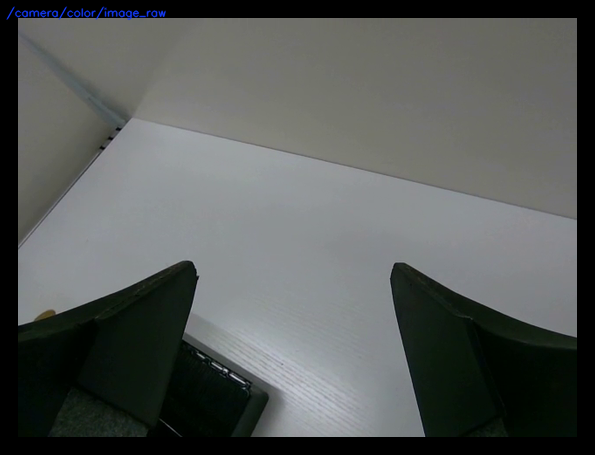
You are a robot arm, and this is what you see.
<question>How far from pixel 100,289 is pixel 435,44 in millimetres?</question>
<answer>572</answer>
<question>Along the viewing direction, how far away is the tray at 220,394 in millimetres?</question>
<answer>361</answer>
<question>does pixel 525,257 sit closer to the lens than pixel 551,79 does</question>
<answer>no</answer>
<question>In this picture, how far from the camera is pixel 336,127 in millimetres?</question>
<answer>447</answer>
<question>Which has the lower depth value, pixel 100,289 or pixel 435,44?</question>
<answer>pixel 435,44</answer>
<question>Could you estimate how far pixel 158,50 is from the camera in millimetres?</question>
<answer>489</answer>
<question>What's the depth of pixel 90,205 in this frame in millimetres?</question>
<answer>665</answer>
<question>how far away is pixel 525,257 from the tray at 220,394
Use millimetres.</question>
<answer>366</answer>
